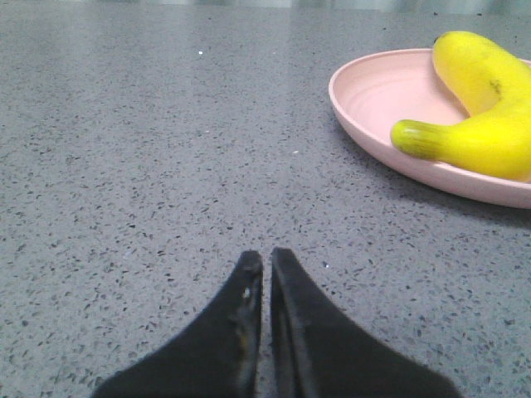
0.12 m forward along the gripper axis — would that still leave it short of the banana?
No.
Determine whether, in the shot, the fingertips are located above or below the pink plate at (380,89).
Below.
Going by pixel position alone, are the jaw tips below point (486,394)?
No.
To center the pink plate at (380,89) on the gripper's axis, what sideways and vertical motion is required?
0.093 m right, 0.028 m up.
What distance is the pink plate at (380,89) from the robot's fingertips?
Roughly 0.247 m.
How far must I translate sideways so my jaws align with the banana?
0.106 m right.
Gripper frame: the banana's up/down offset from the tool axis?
0.021 m up.
